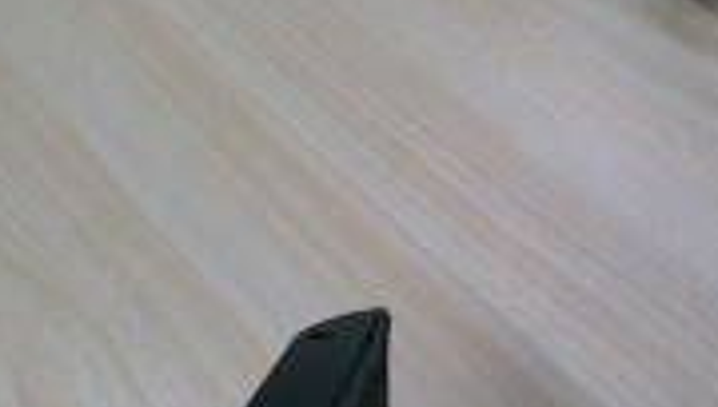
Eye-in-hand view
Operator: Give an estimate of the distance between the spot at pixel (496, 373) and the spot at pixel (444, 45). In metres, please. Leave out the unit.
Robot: 0.071
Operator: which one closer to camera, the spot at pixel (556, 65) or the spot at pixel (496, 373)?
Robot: spot at pixel (496, 373)
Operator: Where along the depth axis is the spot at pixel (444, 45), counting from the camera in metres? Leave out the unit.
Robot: 0.178
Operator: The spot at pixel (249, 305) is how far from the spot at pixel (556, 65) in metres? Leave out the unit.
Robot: 0.073
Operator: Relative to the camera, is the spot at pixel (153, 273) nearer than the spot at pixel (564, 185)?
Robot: No
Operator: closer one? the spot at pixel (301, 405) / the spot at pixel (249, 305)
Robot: spot at pixel (301, 405)
